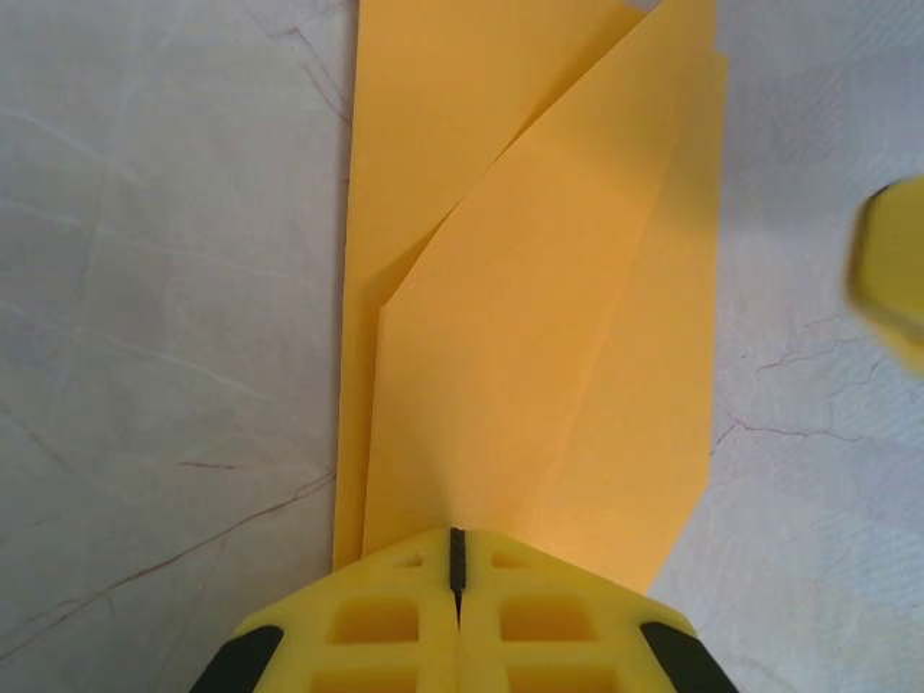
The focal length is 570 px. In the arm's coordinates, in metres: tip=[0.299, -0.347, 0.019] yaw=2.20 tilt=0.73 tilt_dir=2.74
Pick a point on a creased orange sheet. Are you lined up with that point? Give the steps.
Creased orange sheet: pixel (508, 324)
Going straight down, the gripper lands at: (447, 555)
Gap right in the picture ≈ 0.011 m
Gap up in the picture ≈ 0.039 m
Picture right, in the arm's axes = (cos(yaw), sin(yaw)) = (cos(2.20), sin(2.20)) = (-0.589, 0.808)
Picture up, in the arm's axes = (-sin(yaw), cos(yaw)) = (-0.808, -0.589)
Move = gap right × picture right + gap up × picture up = 0.011 × (-0.589, 0.808) + 0.039 × (-0.808, -0.589) = (-0.038, -0.014) m
Target = tip + move = (0.299, -0.347) + (-0.038, -0.014) = (0.261, -0.361) m
Distance to move = √((-0.038)² + (-0.014)²) = 0.040 m
Lined up (within 0.02 m)? 0.040 ≥ 0.02, so no
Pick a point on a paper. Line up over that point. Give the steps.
Paper: pixel (454, 75)
Going straight down, the gripper lands at: (447, 555)
Gap right in the picture ≈ 0.000 m
Gap up in the picture ≈ 0.077 m
Picture right, in the arm's axes = (cos(yaw), sin(yaw)) = (cos(2.20), sin(2.20)) = (-0.589, 0.808)
Picture up, in the arm's axes = (-sin(yaw), cos(yaw)) = (-0.808, -0.589)
Move = gap right × picture right + gap up × picture up = 0.000 × (-0.589, 0.808) + 0.077 × (-0.808, -0.589) = (-0.062, -0.045) m
Target = tip + move = (0.299, -0.347) + (-0.062, -0.045) = (0.237, -0.392) m
Distance to move = √((-0.062)² + (-0.045)²) = 0.077 m
Lined up before the move (within 0.02 m)? 0.077 ≥ 0.02, so no
